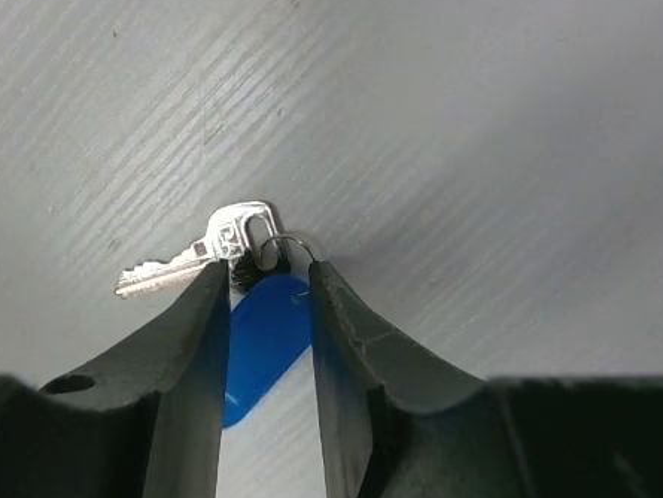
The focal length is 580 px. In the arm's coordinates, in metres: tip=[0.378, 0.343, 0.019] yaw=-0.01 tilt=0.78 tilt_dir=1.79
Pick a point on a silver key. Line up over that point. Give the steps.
Silver key: at (191, 249)
Spot straight below the gripper: (277, 264)
Offset right in the image ≈ -0.024 m
Offset up in the image ≈ 0.003 m
Image right, in the arm's axes = (cos(yaw), sin(yaw)) = (cos(-0.01), sin(-0.01)) = (1.000, -0.010)
Image up, in the arm's axes = (-sin(yaw), cos(yaw)) = (0.010, 1.000)
Move = offset right × image right + offset up × image up = -0.024 × (1.000, -0.010) + 0.003 × (0.010, 1.000) = (-0.024, 0.003) m
Target = tip + move = (0.378, 0.343) + (-0.024, 0.003) = (0.354, 0.346) m
Distance to move = √((-0.024)² + 0.003²) = 0.024 m
Lined up before the move (within 0.02 m)? 0.024 ≥ 0.02, so no
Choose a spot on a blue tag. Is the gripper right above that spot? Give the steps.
Blue tag: at (265, 339)
Spot straight below the gripper: (277, 264)
Offset right in the image ≈ -0.002 m
Offset up in the image ≈ -0.019 m
Image right, in the arm's axes = (cos(yaw), sin(yaw)) = (cos(-0.01), sin(-0.01)) = (1.000, -0.010)
Image up, in the arm's axes = (-sin(yaw), cos(yaw)) = (0.010, 1.000)
Move = offset right × image right + offset up × image up = -0.002 × (1.000, -0.010) + (-0.019) × (0.010, 1.000) = (-0.002, -0.019) m
Target = tip + move = (0.378, 0.343) + (-0.002, -0.019) = (0.376, 0.324) m
Distance to move = √((-0.002)² + (-0.019)²) = 0.019 m
Lined up (within 0.02 m)? 0.019 < 0.02, so yes
